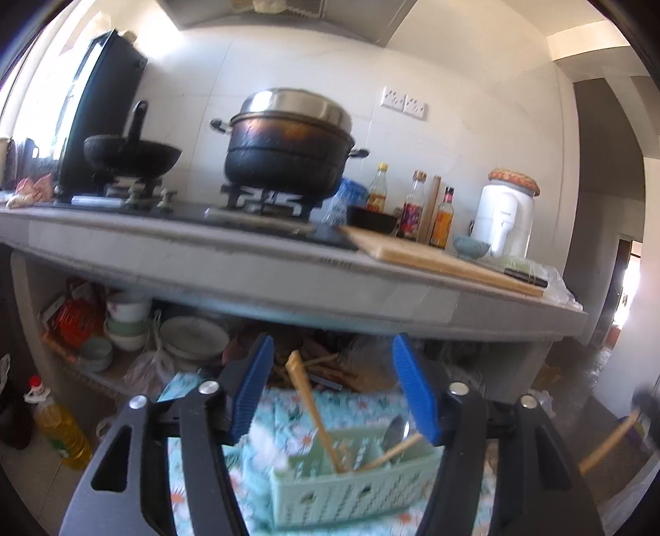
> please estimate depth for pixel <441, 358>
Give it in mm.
Around 672 mm.
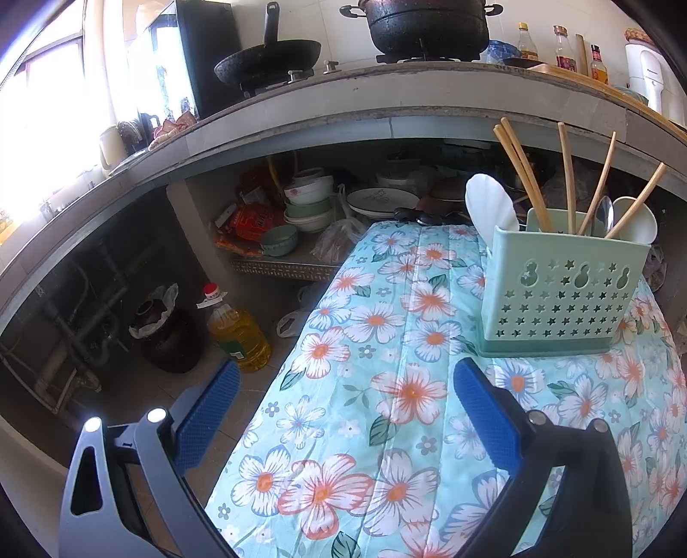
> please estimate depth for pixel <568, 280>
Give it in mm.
Around 168 mm.
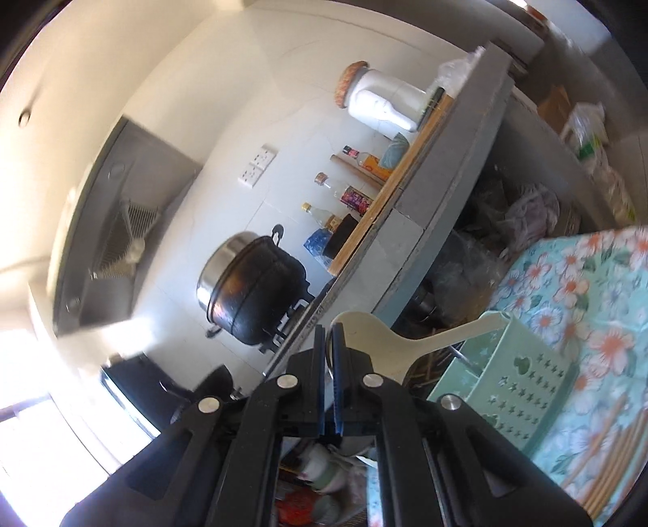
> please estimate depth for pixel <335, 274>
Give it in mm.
Around 372 mm.
